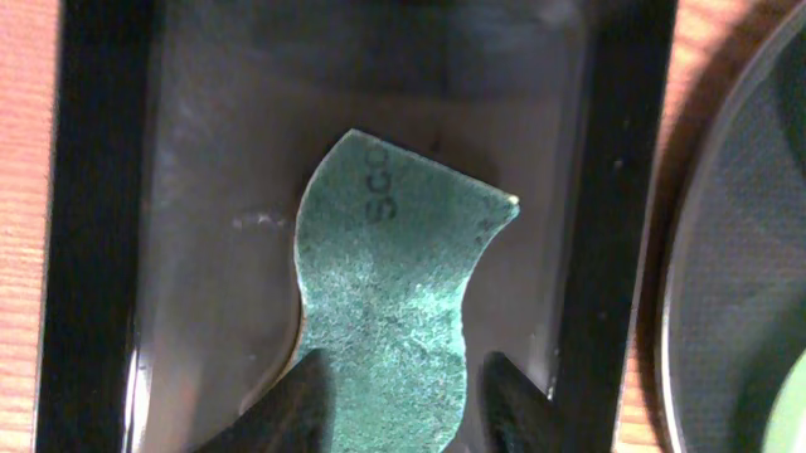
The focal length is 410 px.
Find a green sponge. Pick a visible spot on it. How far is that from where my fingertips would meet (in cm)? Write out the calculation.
Where the fingertips would meet: at (400, 372), depth ≈ 9.5 cm
Green sponge: at (401, 220), depth ≈ 14.1 cm
Ahead = object depth - fingertip depth = 14.1 - 9.5 = 4.6 cm
Right of the fingertips ≈ 0.0 cm
Down from the fingertips ≈ -3.6 cm
Distance = sqrt(ahead^2 + right^2 + down^2) = sqrt(4.6^2 + 0.0^2 + (-3.6)^2) = 5.8 cm
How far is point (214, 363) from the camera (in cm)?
15.8
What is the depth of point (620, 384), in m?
0.14
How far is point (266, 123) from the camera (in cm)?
15.7
